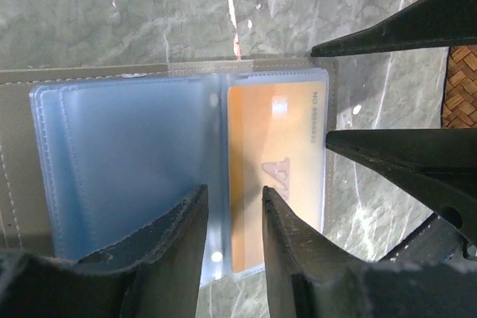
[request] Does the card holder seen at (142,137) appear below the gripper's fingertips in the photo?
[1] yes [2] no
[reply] [2] no
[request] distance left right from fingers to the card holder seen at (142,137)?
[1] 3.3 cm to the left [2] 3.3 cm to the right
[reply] [1] 3.3 cm to the left
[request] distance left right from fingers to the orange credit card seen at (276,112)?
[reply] 1.8 cm to the right
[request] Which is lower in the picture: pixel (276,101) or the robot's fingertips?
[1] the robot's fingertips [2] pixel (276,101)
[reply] [1] the robot's fingertips
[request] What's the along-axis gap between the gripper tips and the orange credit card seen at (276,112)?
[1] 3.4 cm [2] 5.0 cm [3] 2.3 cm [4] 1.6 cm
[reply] [1] 3.4 cm
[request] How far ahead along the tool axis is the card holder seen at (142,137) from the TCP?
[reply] 0.5 cm
